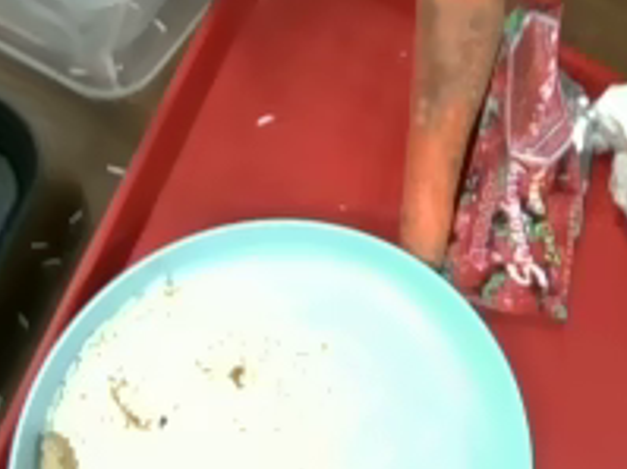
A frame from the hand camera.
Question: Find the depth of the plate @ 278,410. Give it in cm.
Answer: 38.4

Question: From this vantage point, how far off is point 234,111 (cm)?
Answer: 40.5

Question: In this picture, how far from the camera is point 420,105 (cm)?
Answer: 39.0

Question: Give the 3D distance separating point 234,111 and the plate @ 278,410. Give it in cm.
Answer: 11.6

